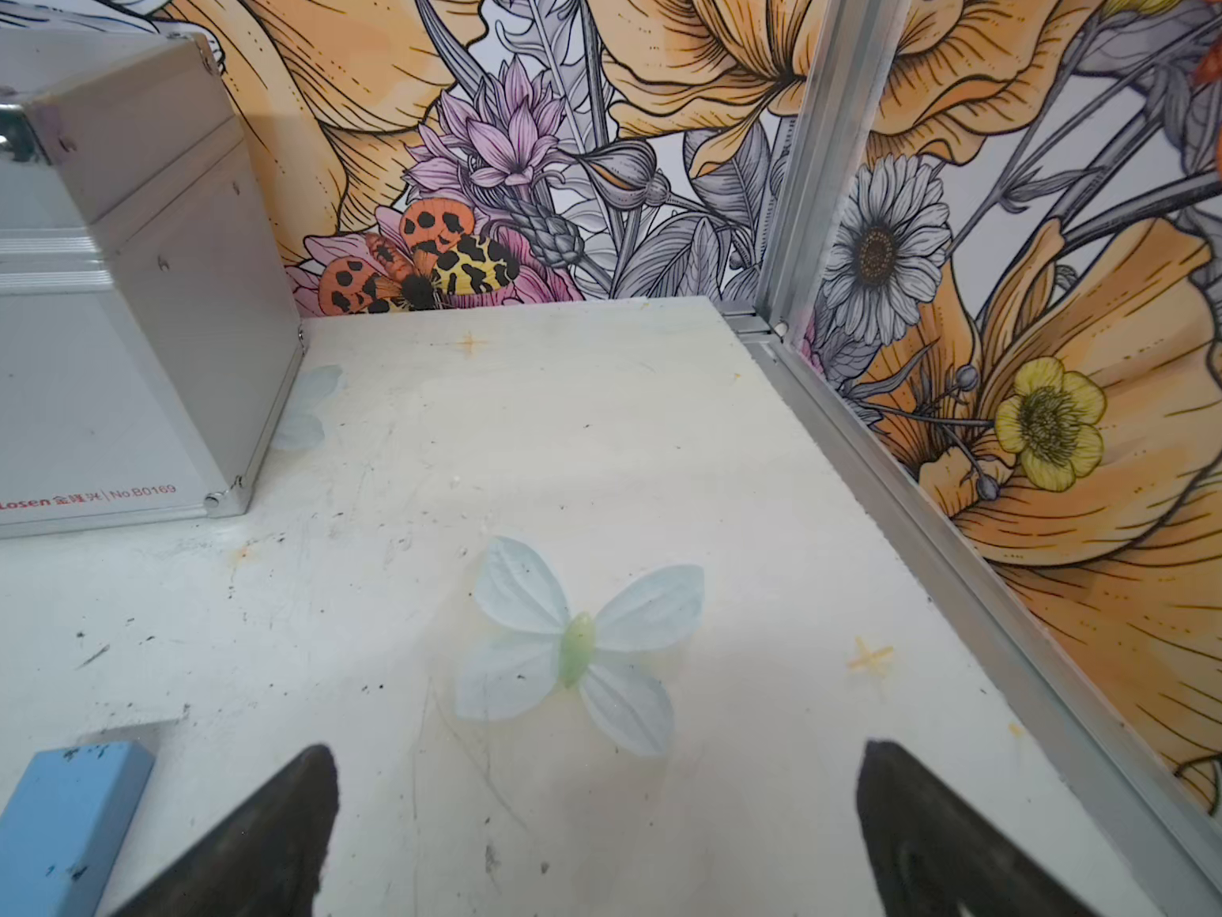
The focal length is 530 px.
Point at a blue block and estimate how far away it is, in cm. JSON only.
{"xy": [48, 855], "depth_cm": 15.1}
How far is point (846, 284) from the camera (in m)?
0.42
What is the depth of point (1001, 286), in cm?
30.1
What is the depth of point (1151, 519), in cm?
24.2
